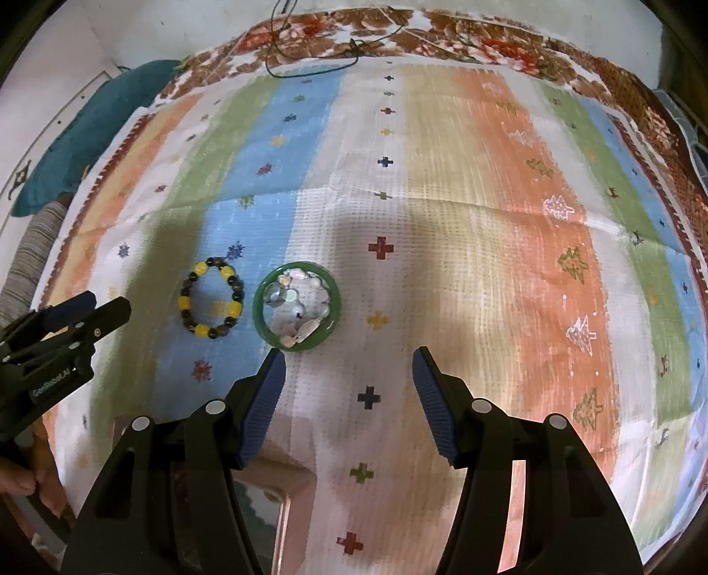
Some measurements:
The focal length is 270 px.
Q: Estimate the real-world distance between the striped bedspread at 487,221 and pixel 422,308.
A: About 10.6 centimetres.
